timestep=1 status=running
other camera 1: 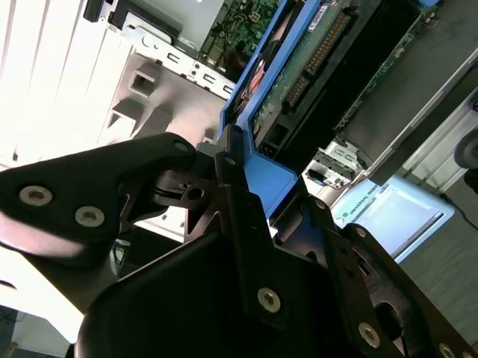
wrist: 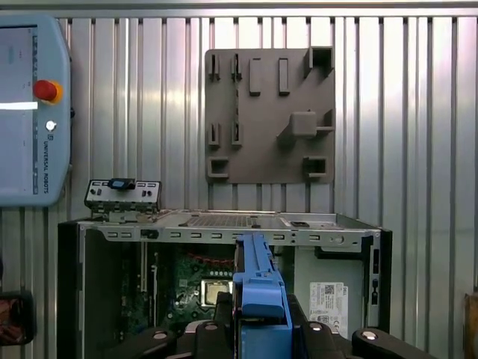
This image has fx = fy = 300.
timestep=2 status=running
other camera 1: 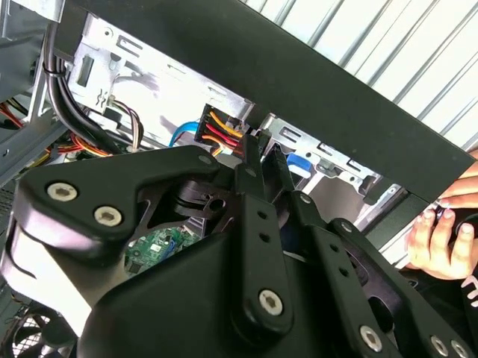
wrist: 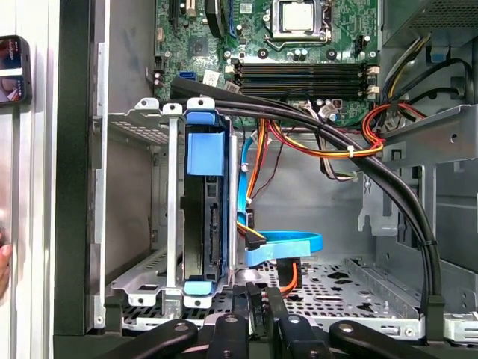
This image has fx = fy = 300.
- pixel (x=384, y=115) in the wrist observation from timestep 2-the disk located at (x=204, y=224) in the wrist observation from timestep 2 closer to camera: The disk located at (x=204, y=224) in the wrist observation from timestep 2.
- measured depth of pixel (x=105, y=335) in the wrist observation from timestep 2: 0.170 m.
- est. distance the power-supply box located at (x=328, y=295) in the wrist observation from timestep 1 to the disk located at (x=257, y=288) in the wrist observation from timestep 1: 0.238 m.
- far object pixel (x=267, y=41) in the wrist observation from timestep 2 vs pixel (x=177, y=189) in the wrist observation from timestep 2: Pixel (x=267, y=41) in the wrist observation from timestep 2.
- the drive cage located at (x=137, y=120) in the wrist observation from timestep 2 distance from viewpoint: 0.208 m.
